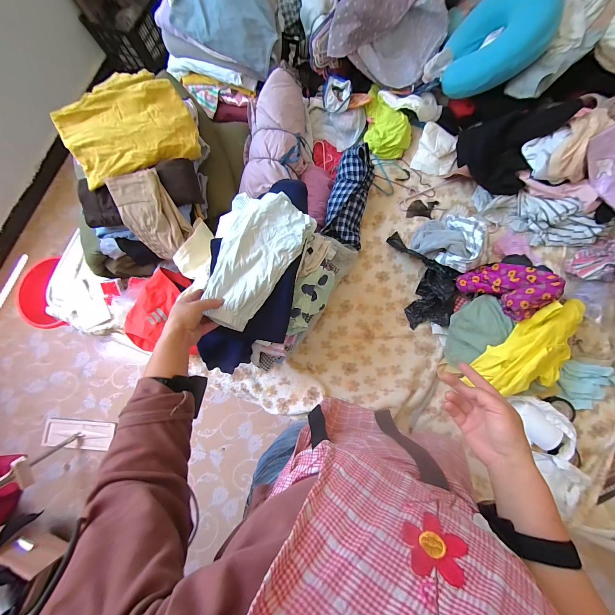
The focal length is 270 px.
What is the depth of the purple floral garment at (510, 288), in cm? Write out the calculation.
Edge pixels: (456, 285), (564, 281)
True size ~ 26.5 cm
Size in the image = sqrt((564 - 456)**2 + (285 - 281)**2) = 108 px
Distance = focal length * true size / size in the image = 270 * 26.5 / 108 = 66.2 cm
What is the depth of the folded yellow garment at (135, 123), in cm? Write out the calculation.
Edge pixels: (73, 157), (183, 102)
True size ~ 29.8 cm
Size in the image = sqrt((183 - 73)**2 + (157 - 102)**2) = 123 px
Distance = focal length * true size / size in the image = 270 * 29.8 / 123 = 65.4 cm
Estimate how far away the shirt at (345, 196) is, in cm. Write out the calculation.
Edge pixels: (361, 142), (341, 244)
True size ~ 29.8 cm
Size in the image = sqrt((361 - 341)**2 + (244 - 142)**2) = 104 px
Distance = focal length * true size / size in the image = 270 * 29.8 / 104 = 77.4 cm
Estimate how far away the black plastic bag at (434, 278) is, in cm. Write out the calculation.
Edge pixels: (395, 232), (419, 325)
True size ~ 27.5 cm
Size in the image = sqrt((419 - 395)**2 + (325 - 232)**2) = 96 px
Distance = focal length * true size / size in the image = 270 * 27.5 / 96 = 77.3 cm
